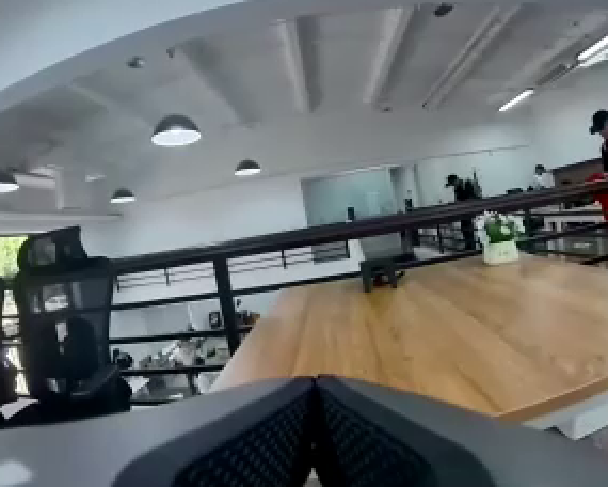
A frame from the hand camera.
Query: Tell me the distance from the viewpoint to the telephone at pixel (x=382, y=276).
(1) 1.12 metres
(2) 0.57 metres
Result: (1)
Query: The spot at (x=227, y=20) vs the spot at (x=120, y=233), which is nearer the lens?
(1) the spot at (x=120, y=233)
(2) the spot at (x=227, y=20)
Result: (2)
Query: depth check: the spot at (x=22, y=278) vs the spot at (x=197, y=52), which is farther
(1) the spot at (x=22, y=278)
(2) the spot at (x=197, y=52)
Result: (2)
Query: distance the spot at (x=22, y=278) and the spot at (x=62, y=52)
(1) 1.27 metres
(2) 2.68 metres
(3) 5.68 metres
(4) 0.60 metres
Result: (1)
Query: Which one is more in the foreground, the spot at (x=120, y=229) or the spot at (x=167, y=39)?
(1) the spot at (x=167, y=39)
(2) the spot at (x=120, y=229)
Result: (1)
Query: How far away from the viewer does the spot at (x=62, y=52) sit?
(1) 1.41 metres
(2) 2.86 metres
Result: (1)
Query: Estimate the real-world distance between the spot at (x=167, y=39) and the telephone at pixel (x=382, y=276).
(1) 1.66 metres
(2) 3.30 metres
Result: (1)
